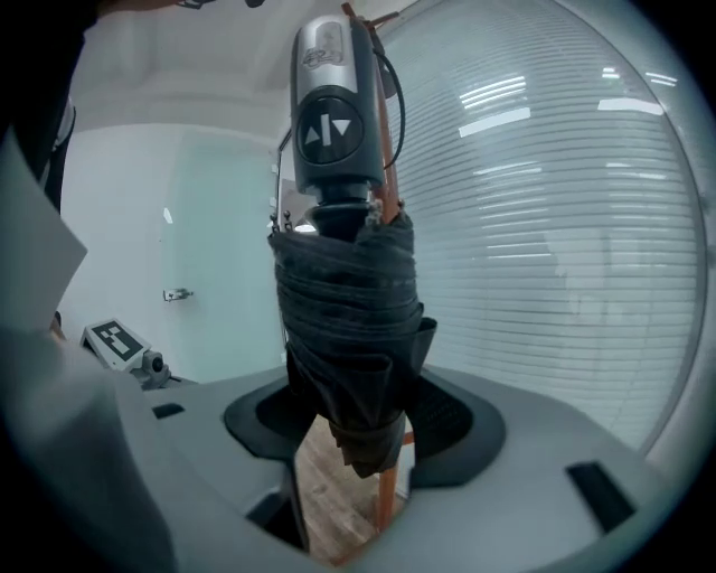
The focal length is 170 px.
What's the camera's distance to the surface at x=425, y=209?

About 37.4 cm

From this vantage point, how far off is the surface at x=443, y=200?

About 33.8 cm

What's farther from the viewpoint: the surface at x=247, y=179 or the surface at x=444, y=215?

The surface at x=247, y=179

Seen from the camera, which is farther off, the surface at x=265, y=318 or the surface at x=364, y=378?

The surface at x=265, y=318

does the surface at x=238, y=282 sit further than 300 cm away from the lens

No

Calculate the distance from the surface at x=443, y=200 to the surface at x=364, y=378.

About 40.2 cm

